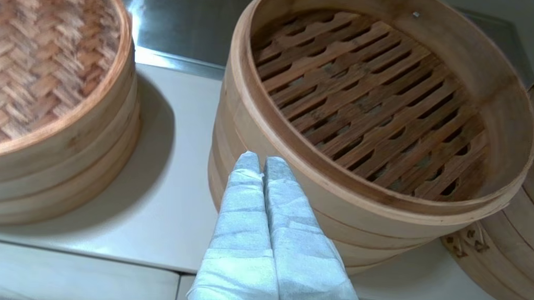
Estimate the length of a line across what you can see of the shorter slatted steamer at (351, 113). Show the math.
Actual size ≈ 23.9 cm
Edge pixels: (228, 55), (515, 192)
Size in pixels = sqrt((515 - 228)^2 + (192 - 55)^2) = 318 px
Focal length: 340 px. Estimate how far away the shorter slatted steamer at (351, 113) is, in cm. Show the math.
Distance = focal length * actual size / size in pixels = 340 * 23.9 / 318 = 25.6 cm
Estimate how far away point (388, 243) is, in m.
0.28
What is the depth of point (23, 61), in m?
0.29
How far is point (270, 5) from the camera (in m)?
0.30
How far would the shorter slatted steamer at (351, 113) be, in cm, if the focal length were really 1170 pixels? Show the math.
Distance = focal length * actual size / size in pixels = 1170 * 23.9 / 318 = 87.9 cm
